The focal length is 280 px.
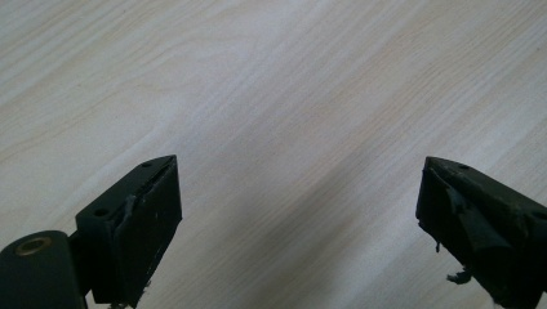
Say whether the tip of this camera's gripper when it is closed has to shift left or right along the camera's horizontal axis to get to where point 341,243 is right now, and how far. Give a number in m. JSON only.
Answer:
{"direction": "right", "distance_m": 0.022}

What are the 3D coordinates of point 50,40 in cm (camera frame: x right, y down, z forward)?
(-12.0, -6.2, 14.9)

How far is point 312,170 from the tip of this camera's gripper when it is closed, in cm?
2.4

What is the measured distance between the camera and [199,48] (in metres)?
0.15

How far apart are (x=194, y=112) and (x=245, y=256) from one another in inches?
2.95

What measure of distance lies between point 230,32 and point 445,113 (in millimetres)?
119

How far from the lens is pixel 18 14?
152mm

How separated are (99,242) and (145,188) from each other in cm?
1.8

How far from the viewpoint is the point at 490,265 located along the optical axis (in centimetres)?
6.4

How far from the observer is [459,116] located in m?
0.14

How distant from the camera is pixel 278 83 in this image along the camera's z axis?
14.4 centimetres

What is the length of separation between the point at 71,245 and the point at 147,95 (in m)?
0.10

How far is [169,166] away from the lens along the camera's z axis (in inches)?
3.50

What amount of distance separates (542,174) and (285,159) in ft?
0.41

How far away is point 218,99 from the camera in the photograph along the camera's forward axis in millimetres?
143

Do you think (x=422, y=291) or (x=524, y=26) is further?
(x=524, y=26)

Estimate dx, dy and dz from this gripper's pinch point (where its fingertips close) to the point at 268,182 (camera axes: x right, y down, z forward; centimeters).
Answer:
(-1.2, 0.6, 2.2)

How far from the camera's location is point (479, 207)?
6.9 cm

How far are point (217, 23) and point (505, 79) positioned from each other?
0.503 feet

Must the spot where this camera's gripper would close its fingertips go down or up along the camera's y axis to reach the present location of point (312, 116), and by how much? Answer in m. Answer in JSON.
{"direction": "up", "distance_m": 0.027}

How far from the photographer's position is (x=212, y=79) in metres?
0.14

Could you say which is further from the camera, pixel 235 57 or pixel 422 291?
pixel 235 57

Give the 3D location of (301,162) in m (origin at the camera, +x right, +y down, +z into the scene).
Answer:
(0.013, 0.004, 0.137)

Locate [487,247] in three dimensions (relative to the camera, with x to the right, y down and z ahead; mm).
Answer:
(49, 22, 64)
